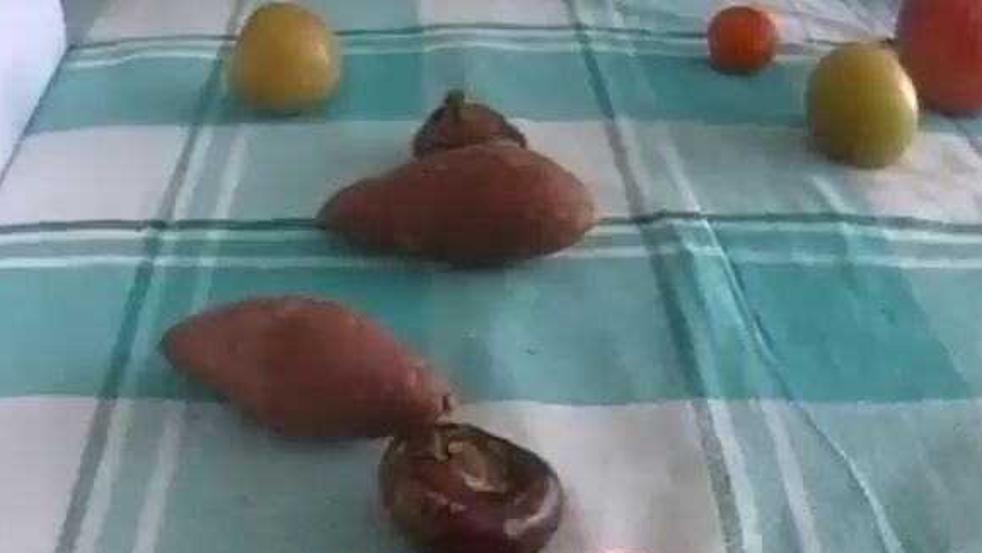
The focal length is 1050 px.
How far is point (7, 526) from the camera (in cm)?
28.3
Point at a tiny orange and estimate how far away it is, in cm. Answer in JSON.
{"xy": [740, 36], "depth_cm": 46.0}
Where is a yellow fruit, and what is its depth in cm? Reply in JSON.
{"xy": [283, 55], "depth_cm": 42.9}
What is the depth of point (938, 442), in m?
0.284
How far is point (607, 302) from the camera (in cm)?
34.2
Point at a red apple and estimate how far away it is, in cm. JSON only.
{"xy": [962, 46], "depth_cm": 40.8}
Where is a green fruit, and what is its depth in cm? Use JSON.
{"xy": [860, 101], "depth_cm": 38.4}
